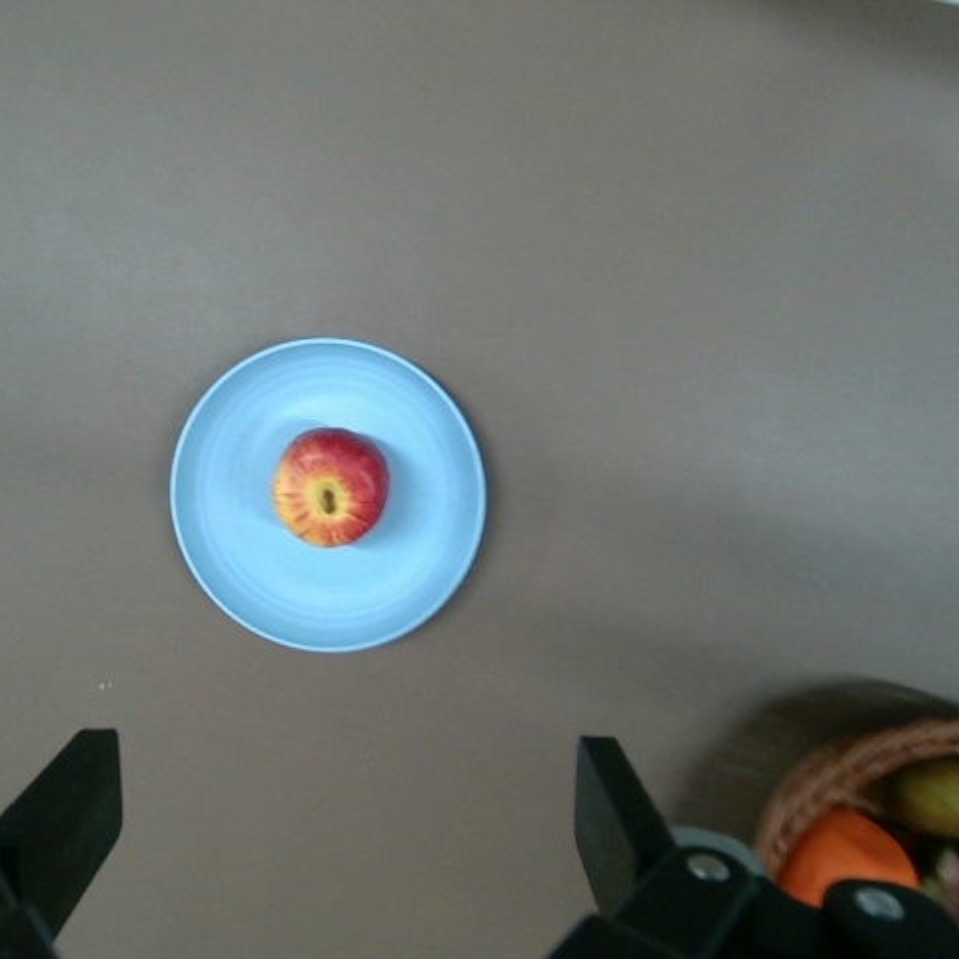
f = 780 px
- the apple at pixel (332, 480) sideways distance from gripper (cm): 2.7 left
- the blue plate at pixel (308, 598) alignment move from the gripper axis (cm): 4.9 left, 4.0 down
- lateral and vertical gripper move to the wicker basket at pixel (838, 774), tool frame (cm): 26.3 right, 12.6 down
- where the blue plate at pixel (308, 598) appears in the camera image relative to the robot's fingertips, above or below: above
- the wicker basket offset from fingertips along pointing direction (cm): 26.7
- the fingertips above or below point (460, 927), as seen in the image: above
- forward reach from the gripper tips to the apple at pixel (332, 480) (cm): 28.3
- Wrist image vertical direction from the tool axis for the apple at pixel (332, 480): up
